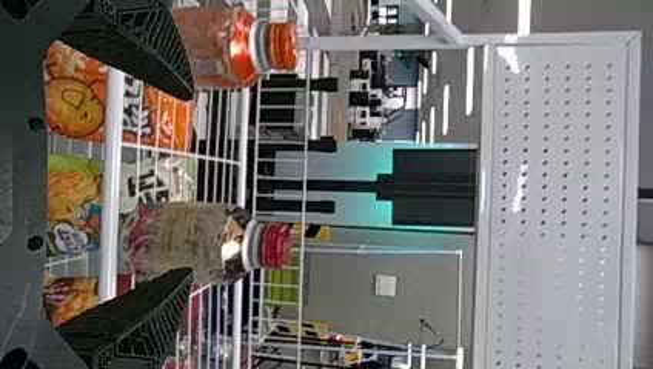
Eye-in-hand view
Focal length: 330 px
Input: What's the length of the vector from the surface at (610, 300) to the surface at (381, 339) in centimeters? No need to be exact. Spell it out.
Output: One hundred seventy-six centimetres.
Input: Which one is less deep in the scene, the surface at (381, 339) or the surface at (475, 71)?
Output: The surface at (381, 339).
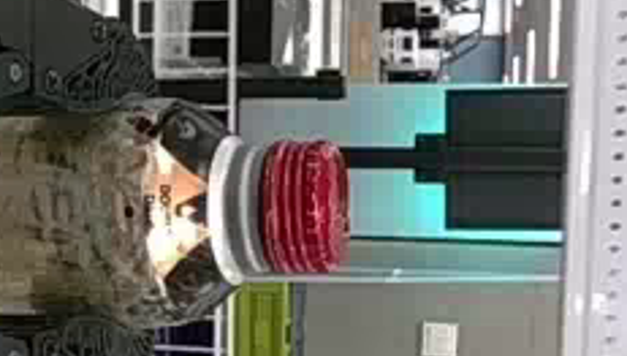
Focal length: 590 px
Input: What's the length of the vector from the surface at (498, 20) to the surface at (454, 169) in centimeters? No need to be exact. Spell it out.
Output: Seven hundred sixty-nine centimetres.
Input: Which one is less deep in the scene, the surface at (479, 131) or the surface at (498, 20)?
Output: The surface at (479, 131).
